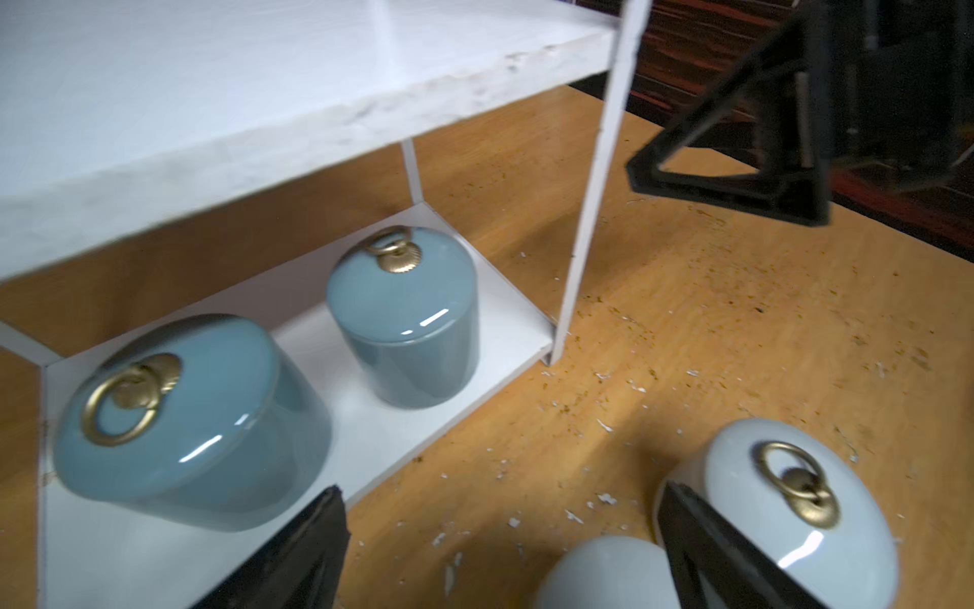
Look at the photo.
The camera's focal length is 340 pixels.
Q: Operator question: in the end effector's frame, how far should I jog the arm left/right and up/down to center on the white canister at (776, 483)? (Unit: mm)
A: Right 114 millimetres and down 36 millimetres.
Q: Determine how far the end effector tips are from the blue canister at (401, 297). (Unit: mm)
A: Approximately 92 millimetres.
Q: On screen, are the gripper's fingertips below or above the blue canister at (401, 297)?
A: Below.
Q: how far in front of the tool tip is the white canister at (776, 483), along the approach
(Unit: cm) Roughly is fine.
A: Approximately 3 centimetres.
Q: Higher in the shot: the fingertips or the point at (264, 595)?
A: The fingertips.
